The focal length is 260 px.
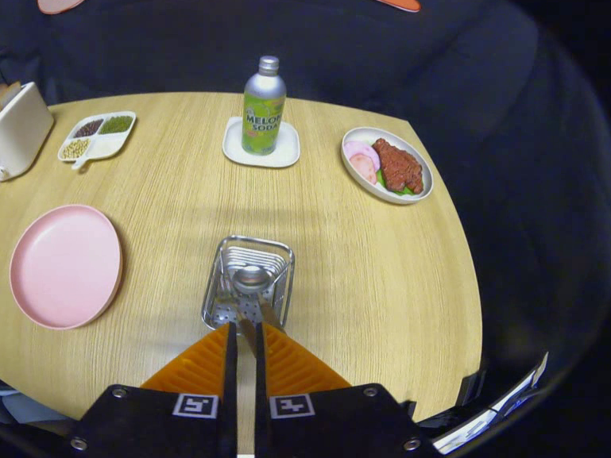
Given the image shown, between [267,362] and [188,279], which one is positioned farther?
[188,279]

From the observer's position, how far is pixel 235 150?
43.1 centimetres

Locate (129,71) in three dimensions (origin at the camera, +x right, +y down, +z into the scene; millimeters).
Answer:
(-459, -520, 473)

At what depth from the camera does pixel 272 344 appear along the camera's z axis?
12.0 cm

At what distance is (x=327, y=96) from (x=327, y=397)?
2.429ft

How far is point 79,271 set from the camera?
0.252 meters

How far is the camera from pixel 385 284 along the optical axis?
357 mm

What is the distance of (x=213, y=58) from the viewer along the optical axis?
1.599ft

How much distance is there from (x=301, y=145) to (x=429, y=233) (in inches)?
11.80

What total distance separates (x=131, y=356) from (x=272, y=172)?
382 mm

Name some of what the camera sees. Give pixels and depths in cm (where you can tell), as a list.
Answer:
- coaster (286, 151): 45.1 cm
- holder (250, 256)

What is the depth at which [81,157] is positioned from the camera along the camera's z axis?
0.329 metres

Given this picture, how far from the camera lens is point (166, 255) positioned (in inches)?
12.16

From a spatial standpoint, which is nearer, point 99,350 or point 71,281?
point 99,350

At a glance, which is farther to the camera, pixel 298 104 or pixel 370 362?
pixel 298 104

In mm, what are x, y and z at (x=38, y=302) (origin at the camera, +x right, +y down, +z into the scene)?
(-361, 128, 203)

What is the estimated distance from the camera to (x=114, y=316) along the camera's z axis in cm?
24.6

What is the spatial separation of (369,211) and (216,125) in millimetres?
352
